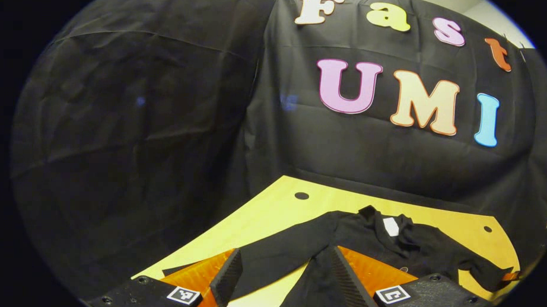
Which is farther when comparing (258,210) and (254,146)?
(254,146)

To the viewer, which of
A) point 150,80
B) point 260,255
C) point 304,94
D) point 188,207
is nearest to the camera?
point 260,255

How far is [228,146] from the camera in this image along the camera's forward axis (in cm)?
86.7

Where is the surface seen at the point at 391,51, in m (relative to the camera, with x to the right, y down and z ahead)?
(0.507, -0.526, 0.595)

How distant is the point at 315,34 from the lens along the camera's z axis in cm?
74.8

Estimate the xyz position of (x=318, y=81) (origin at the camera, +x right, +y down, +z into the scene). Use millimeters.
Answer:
(202, -383, 798)

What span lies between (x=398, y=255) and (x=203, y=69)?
909 millimetres

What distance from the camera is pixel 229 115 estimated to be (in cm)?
82.5

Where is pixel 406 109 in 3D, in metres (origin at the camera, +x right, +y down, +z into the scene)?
(0.547, -0.218, 0.623)

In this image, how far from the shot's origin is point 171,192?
1.885ft

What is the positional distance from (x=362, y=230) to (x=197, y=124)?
0.68 m

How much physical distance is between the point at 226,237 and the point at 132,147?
0.39 m

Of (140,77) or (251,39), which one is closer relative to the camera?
(140,77)

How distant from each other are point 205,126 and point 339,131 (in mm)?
566

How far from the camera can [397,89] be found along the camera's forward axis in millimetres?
626

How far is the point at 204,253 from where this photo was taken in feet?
1.07

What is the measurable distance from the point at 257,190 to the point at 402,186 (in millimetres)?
763

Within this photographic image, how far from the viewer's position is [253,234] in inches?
15.92

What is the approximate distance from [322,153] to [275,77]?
1.661ft

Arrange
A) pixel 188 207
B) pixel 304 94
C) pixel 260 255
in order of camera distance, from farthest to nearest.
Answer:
pixel 304 94 → pixel 188 207 → pixel 260 255

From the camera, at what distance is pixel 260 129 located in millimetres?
979

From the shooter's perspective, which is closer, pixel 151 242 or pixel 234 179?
pixel 151 242

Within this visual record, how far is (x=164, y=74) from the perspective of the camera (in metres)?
0.48
